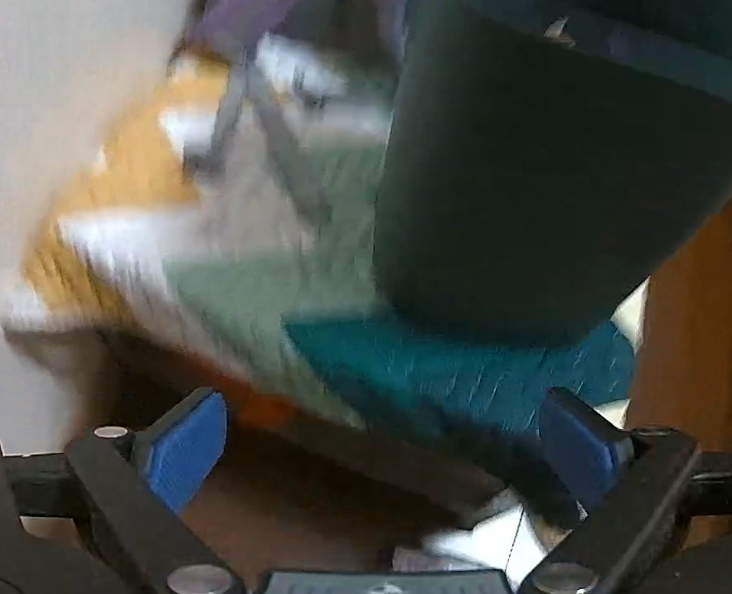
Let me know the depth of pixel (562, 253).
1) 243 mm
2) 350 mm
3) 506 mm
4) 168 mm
2)
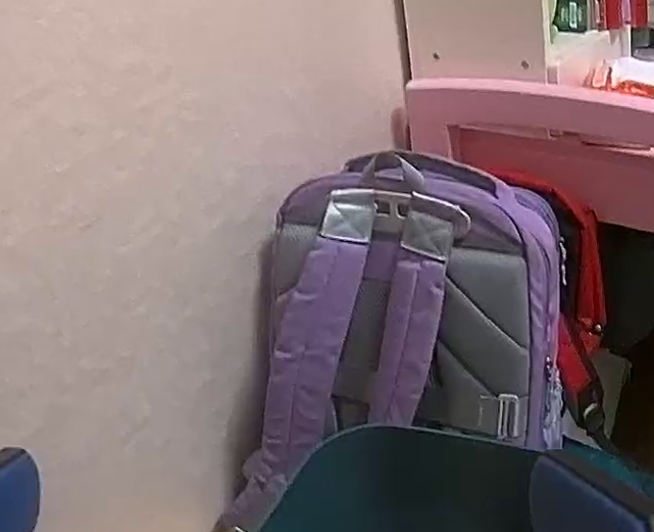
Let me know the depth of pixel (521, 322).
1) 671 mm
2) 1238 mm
1)
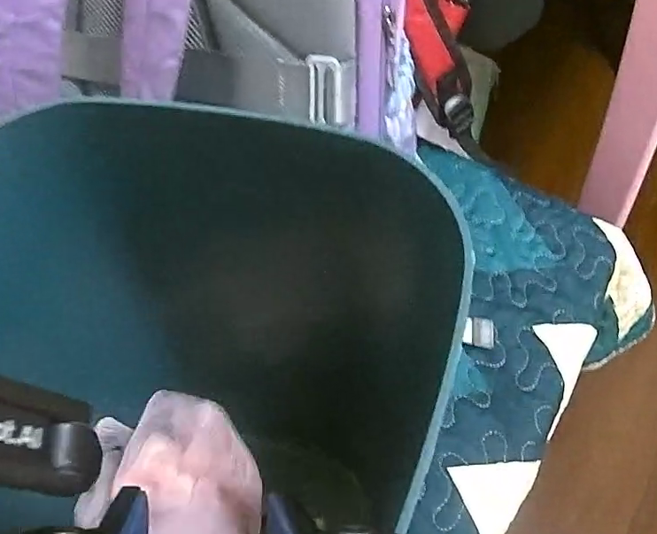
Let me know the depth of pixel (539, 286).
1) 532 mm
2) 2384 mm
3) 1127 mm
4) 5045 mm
1)
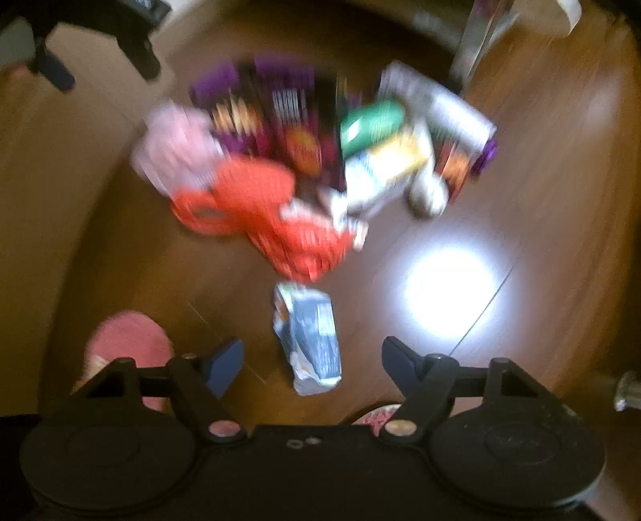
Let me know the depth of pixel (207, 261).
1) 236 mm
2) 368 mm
2)
